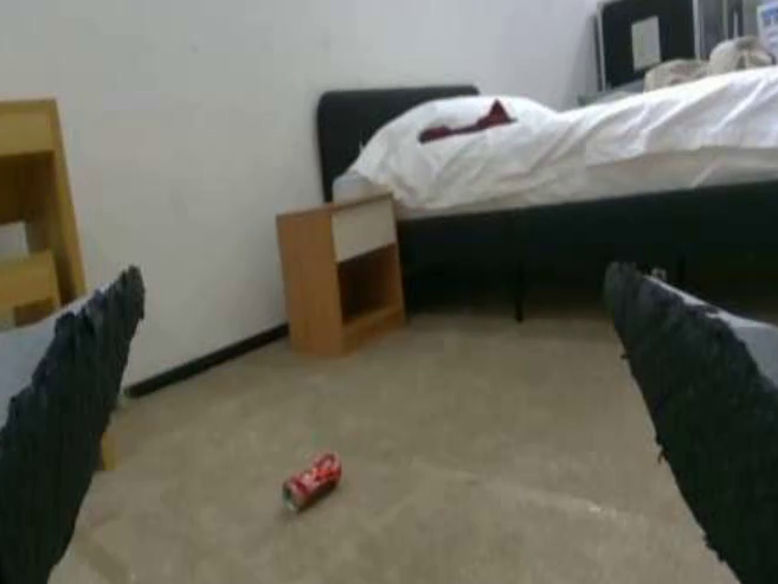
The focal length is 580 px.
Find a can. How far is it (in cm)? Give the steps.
Location: (312, 481)
Endpoints: (285, 501), (341, 463)
Apparent size = √((341 − 285)² + (501 − 463)²) = 68 px
True size ≈ 14.9 cm
Depth = focal length × true size ÷ apparent size = 580 × 14.9 ÷ 68 = 127.1 cm
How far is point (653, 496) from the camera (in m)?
1.049
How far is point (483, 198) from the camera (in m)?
2.315
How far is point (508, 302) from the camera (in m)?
2.564
